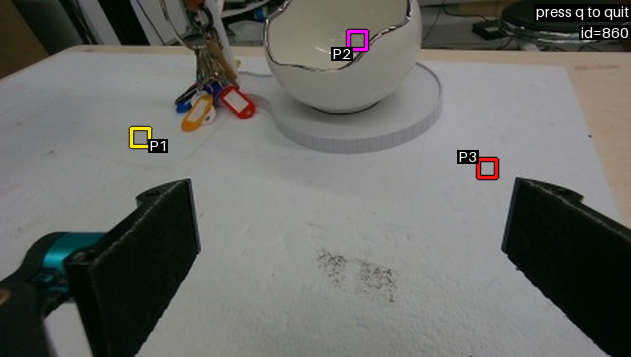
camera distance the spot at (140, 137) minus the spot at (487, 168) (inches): 3.8
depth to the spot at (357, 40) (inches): 12.5
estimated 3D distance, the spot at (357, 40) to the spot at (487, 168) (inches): 6.8
